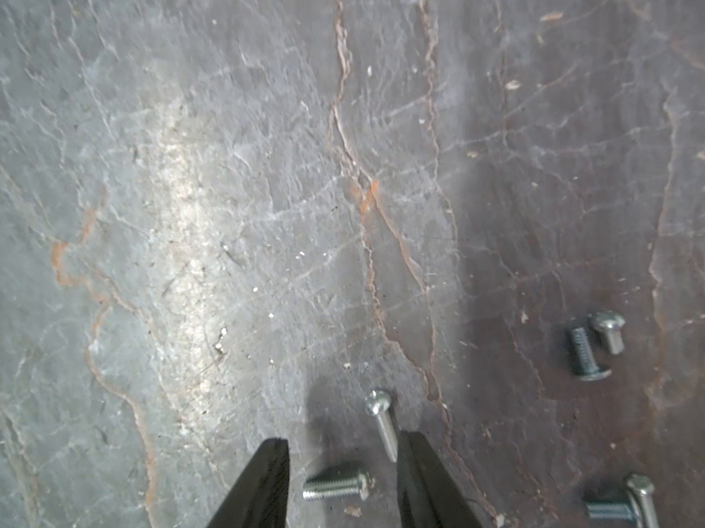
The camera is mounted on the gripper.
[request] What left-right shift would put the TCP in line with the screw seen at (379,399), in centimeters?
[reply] 1.1 cm right
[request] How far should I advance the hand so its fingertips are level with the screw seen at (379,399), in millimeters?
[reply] 24 mm
